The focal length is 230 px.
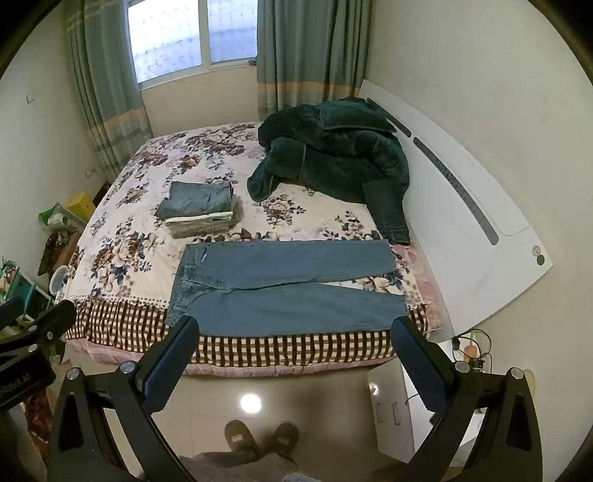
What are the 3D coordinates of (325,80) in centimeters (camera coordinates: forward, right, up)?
(148.6, 26.2, 143.5)

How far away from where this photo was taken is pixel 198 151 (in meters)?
1.374

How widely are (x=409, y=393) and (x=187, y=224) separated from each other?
106.2 cm

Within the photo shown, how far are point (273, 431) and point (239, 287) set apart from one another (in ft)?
2.399

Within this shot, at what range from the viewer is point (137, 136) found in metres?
1.678

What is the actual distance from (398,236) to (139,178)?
63.04 inches

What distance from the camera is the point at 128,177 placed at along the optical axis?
1.250 metres

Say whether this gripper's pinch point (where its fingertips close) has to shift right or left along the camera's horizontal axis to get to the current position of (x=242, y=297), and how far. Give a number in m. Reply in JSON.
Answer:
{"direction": "left", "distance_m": 0.177}

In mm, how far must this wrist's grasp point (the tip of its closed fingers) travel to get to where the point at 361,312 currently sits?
668

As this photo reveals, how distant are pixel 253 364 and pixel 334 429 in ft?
2.056

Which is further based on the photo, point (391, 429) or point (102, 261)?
point (102, 261)

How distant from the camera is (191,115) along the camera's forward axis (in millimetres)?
1695

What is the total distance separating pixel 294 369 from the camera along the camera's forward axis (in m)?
0.674

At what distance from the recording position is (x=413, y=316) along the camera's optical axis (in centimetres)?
72.1

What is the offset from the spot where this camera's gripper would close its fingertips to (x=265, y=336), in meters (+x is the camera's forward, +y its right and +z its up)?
(0.550, -0.090, -0.228)

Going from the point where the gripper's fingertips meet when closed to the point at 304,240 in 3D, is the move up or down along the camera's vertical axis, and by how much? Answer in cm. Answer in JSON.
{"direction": "up", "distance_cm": 8.5}

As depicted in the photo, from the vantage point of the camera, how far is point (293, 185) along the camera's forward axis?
1132 millimetres

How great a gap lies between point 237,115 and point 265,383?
208.5cm

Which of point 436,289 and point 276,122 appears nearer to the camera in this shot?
point 436,289

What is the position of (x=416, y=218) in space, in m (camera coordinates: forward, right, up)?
(0.976, 0.592, 0.163)

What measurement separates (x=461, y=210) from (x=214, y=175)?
1248 mm

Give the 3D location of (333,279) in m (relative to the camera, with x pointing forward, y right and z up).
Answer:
(0.812, 0.142, -0.100)

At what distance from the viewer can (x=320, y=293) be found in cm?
77.8

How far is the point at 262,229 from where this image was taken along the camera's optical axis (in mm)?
945

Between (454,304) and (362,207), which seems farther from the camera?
(362,207)
